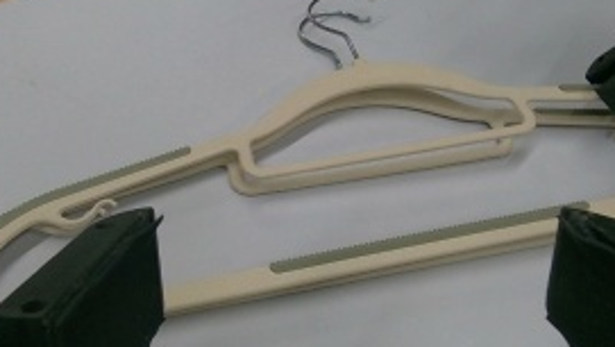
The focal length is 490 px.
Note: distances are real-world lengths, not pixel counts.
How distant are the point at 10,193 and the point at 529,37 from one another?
0.332 meters

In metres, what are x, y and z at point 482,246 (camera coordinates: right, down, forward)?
(0.081, 0.034, 0.226)

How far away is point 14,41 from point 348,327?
0.283m

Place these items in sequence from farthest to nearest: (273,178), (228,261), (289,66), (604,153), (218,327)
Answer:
(289,66) → (604,153) → (273,178) → (228,261) → (218,327)

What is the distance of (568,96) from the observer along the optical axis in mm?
280

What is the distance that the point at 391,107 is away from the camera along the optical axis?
29.2cm

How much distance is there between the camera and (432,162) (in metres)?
0.263

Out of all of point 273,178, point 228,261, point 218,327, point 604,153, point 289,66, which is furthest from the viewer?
point 289,66

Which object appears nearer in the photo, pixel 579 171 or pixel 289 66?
pixel 579 171

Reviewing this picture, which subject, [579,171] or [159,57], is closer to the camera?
[579,171]

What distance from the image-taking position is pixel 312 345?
19.5 centimetres

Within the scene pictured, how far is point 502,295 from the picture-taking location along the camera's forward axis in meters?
0.212

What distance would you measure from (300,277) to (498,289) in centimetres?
8.7

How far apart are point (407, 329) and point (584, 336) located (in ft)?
0.400

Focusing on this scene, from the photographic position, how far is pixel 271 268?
21.6cm

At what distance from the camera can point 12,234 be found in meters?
0.220

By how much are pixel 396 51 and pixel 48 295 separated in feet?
0.970

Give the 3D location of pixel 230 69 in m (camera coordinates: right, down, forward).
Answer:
(-0.048, -0.064, 0.310)

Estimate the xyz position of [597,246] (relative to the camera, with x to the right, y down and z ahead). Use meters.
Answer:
(0.048, 0.012, 0.081)

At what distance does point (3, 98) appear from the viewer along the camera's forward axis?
28.7 cm

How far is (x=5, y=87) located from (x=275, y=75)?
160 millimetres

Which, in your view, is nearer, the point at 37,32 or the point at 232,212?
the point at 232,212

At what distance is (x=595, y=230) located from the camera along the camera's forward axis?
0.084m
